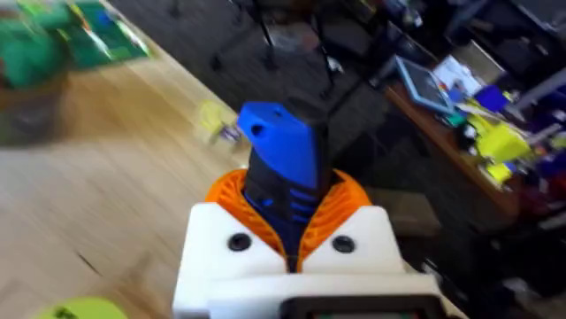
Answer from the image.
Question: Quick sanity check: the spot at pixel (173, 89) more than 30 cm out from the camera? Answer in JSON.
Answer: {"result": true}

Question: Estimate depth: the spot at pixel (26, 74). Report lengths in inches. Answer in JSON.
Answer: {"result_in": 12.4}

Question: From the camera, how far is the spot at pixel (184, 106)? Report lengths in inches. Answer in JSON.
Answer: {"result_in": 20.3}

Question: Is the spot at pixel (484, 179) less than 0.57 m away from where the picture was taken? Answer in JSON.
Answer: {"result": false}

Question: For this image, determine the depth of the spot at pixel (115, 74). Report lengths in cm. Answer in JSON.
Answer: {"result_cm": 48.6}

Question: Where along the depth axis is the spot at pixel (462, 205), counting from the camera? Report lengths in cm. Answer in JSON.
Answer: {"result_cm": 249.8}

